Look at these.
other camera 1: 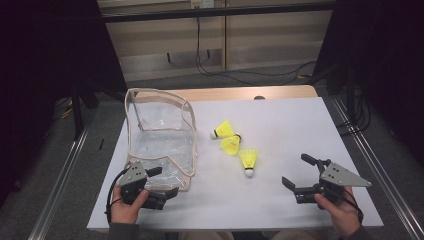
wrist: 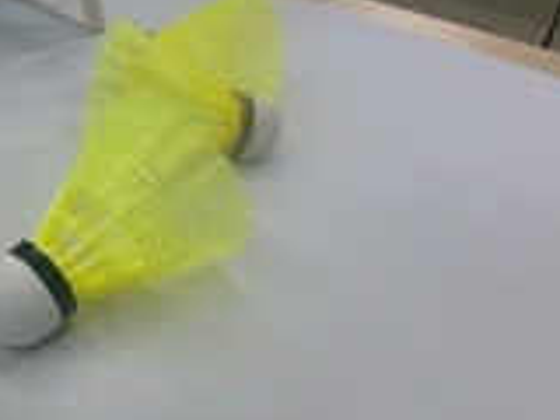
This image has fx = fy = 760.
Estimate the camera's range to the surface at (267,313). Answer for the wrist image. 24.2 cm, roughly.
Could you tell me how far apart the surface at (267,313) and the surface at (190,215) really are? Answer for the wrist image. Close to 4.2 cm.
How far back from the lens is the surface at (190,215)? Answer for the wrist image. Depth: 22.3 cm.
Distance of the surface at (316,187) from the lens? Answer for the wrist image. Its depth is about 31.0 cm.
